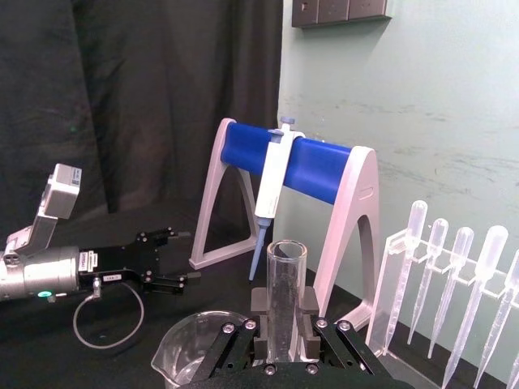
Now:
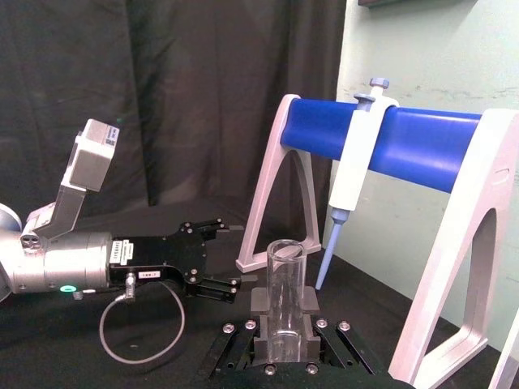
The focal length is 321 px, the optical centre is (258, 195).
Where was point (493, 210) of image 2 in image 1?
[365, 216]
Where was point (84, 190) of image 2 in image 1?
[56, 218]
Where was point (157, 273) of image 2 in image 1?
[119, 276]
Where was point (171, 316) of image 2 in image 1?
[132, 309]
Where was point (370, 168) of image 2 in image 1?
[284, 184]
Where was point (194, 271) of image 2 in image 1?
[149, 273]
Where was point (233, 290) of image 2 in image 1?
[181, 285]
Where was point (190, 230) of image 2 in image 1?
[145, 239]
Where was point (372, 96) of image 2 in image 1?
[282, 131]
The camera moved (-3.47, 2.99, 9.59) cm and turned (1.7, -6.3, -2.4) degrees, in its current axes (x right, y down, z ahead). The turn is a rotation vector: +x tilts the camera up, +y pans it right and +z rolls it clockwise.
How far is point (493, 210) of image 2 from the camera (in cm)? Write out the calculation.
Match in image 1: (365, 216)
Lens distortion: small
Without the rotation = (365, 216) rotated by (-1.7, 6.3, 2.4) degrees = (405, 232)
Shift in x = 405 - 493 = -88 px
Pixels from centre = 405 - 258 = 147 px
Depth = (focal length · move right - pixels from centre · move ahead) / shift = (321 · (-3.47) - 147 · 9.59) / (-88) = (-1113.87 - 1409.73) / (-88) = -2523.6 / (-88) = 28.7 cm
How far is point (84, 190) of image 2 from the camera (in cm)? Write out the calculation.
Match in image 1: (56, 218)
Lens distortion: small
Without the rotation = (56, 218) rotated by (-1.7, 6.3, 2.4) degrees = (101, 219)
Shift in y = 219 - 190 = 29 px
Pixels from centre = 219 - 195 = 24 px
Depth = (focal length · move down - pixels from centre · move ahead) / shift = (321 · 2.99 - 24 · 9.59) / 29 = (959.79 - 230.16) / 29 = 729.63 / 29 = 25.2 cm
